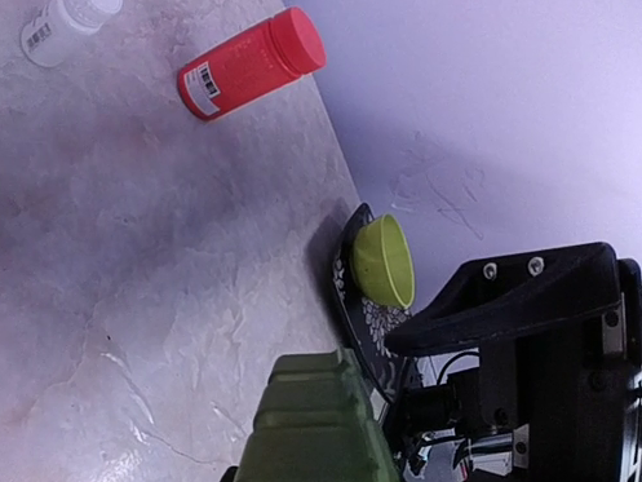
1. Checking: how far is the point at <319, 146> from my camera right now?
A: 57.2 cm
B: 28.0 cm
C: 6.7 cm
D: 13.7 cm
A
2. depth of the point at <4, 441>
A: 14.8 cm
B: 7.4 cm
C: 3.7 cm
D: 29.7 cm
A
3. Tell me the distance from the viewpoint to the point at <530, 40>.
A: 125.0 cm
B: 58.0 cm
B
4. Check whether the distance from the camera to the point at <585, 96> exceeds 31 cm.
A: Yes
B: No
A
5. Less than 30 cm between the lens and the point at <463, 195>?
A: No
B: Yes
A
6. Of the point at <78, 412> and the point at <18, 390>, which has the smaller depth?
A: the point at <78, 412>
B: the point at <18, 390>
B
